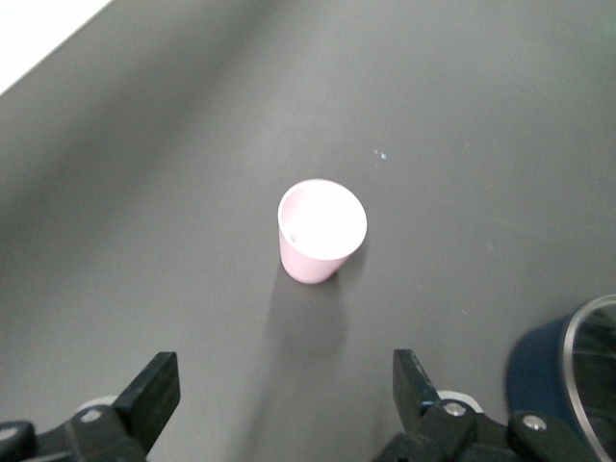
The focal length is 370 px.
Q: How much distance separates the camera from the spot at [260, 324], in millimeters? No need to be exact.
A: About 344 mm from the camera.
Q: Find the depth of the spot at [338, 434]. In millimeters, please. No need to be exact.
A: The camera is 310 mm from the spot at [338, 434].
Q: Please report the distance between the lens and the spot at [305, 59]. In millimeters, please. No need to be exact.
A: It's 533 mm away.
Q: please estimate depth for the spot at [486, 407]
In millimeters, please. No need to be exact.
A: 340 mm from the camera.
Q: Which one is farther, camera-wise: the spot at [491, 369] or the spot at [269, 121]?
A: The spot at [269, 121] is further.
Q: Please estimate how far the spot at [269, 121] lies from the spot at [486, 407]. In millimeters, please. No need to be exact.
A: I get 389 mm.
